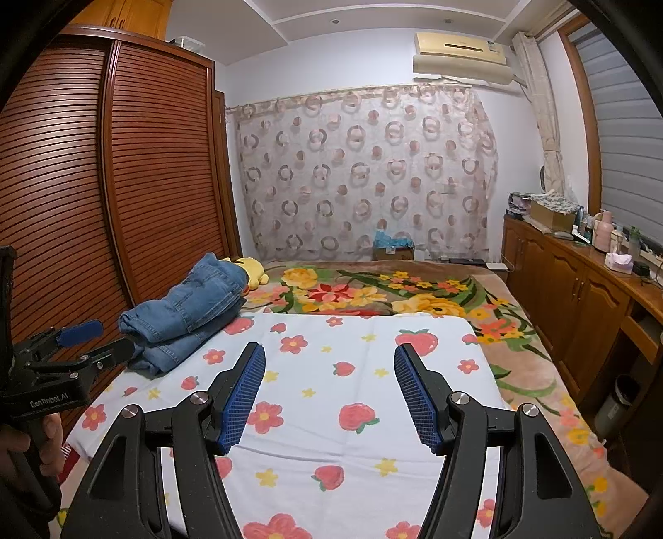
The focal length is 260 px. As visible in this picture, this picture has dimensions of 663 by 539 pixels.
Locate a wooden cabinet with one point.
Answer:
(580,299)

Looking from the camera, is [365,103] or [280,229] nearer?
[365,103]

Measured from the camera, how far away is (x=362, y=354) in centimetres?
43.2

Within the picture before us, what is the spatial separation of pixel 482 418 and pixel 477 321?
1031 millimetres

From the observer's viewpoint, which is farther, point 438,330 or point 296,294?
point 296,294

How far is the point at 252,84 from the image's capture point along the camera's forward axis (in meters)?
1.936

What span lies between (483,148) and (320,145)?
139.9 centimetres

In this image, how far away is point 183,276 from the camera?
115.7 centimetres

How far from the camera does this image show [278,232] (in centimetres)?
245.2

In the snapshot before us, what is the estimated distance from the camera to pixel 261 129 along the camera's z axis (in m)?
2.076

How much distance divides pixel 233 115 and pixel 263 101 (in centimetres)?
33.0

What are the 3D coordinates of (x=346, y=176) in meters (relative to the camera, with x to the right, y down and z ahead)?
(0.186, -0.938, 2.119)

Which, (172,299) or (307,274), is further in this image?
(307,274)

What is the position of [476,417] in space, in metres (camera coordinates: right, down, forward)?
(0.050, 0.043, 0.069)

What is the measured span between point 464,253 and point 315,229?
1339 mm

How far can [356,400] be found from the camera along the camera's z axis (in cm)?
33.7

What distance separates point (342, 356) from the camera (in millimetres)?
428

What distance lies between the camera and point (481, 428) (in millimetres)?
64
